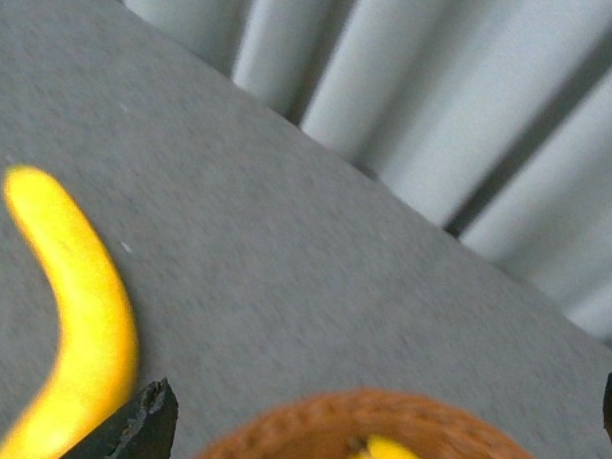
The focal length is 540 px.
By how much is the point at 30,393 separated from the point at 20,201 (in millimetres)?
106

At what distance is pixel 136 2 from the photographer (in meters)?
0.497

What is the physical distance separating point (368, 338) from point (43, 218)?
0.213 metres

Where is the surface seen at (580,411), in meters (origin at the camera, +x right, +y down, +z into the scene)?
(0.209, 0.138, 0.386)

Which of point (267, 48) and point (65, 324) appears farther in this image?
point (267, 48)

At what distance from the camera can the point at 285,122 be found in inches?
19.00

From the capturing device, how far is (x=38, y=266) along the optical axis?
318 mm

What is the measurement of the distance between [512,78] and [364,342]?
0.210m

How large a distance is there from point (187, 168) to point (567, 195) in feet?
0.952

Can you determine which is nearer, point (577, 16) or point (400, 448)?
point (400, 448)

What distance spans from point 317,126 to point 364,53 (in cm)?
8.4

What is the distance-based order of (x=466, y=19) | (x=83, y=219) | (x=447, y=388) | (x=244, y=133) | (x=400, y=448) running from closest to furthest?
(x=400, y=448) < (x=83, y=219) < (x=447, y=388) < (x=466, y=19) < (x=244, y=133)

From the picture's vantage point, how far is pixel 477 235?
1.523 feet

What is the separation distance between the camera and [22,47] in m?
0.430

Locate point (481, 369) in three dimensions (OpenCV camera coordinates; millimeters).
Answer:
(128, 103, 378)

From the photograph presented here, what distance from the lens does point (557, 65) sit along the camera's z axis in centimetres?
34.9

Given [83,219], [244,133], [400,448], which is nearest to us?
[400,448]

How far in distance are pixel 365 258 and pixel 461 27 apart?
0.185m

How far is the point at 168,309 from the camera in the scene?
328 mm

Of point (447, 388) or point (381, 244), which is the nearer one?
point (447, 388)

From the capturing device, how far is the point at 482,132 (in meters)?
0.404

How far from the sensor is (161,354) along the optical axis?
0.307 metres

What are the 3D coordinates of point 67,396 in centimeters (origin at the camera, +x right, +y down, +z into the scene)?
(-11.1, 7.8, 24.8)
